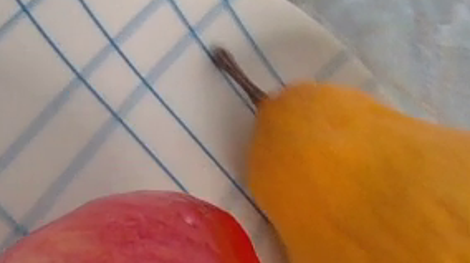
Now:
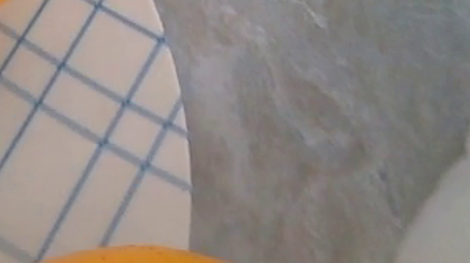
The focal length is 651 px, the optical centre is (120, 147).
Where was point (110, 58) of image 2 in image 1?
out of view
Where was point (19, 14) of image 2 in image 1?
out of view
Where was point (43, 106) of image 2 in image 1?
out of view
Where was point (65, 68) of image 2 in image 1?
out of view
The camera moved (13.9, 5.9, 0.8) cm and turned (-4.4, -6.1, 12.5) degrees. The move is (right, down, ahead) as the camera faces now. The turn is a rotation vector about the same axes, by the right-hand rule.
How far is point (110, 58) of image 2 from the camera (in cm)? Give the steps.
In image 1: out of view, so can't triangulate
Estimated depth ≈ 17.3 cm
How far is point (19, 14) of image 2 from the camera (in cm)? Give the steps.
In image 1: out of view, so can't triangulate
Estimated depth ≈ 16.9 cm
